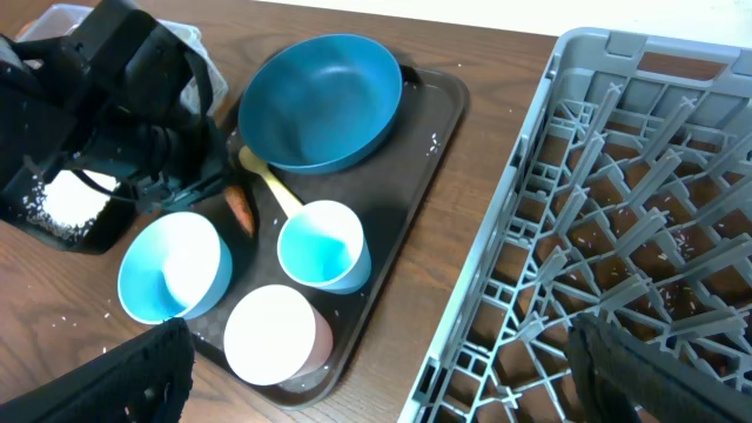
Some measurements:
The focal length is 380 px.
### If the grey rack at column 615, row 240 were pushed to the left in the image, would it end up nearer the photo's centre?
Options: no | yes
yes

### To look directly at the bowl at column 176, row 266, should a person sharing the camera's viewpoint turn right or left?
Options: left | right
left

### Facing the lens head-on, would the bowl at column 176, row 266 be off to your left or right?
Options: right | left
right

